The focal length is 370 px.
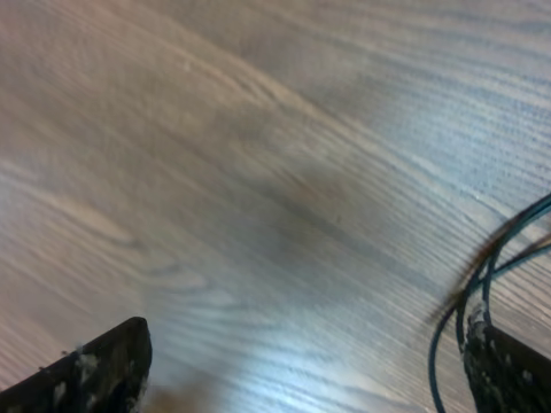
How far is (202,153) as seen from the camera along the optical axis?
29.0 cm

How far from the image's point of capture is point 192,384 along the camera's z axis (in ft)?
1.04

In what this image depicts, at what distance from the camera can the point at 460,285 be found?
10.11 inches

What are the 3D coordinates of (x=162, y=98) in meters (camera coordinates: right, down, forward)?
(-0.085, -0.082, 0.292)

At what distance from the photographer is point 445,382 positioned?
0.27 meters

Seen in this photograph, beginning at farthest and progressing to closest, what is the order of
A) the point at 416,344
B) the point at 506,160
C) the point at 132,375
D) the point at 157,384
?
1. the point at 157,384
2. the point at 416,344
3. the point at 506,160
4. the point at 132,375

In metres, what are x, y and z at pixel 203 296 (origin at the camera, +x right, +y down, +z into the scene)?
(-0.056, 0.072, 0.304)

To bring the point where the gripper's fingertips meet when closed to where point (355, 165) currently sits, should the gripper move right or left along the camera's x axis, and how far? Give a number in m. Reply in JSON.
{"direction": "right", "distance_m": 0.049}

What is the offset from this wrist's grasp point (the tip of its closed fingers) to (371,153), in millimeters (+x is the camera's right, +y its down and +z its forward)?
(60, -72, 166)

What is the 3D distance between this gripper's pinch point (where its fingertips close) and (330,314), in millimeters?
196

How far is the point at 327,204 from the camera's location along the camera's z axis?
27.2 centimetres

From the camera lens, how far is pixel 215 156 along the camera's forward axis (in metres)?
0.29

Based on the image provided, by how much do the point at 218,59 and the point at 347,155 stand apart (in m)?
0.12

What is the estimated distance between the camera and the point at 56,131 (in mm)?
315

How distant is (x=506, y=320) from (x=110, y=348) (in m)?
0.27

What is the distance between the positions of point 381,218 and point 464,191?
0.06 m

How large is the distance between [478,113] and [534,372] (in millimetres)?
220

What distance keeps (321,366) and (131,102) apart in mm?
252

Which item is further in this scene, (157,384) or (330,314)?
(157,384)

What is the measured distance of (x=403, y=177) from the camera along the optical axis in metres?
0.26

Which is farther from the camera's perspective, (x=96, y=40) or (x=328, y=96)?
(x=96, y=40)

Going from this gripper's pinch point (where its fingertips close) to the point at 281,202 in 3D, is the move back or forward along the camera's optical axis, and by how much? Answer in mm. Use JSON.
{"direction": "forward", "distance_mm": 185}

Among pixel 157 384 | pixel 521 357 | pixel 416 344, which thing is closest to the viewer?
pixel 521 357

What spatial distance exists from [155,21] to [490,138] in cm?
25.6

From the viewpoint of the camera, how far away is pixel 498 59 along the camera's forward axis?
234 millimetres

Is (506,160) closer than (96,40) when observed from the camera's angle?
Yes

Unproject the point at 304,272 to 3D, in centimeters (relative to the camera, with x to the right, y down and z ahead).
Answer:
(2.3, 5.0, 28.2)
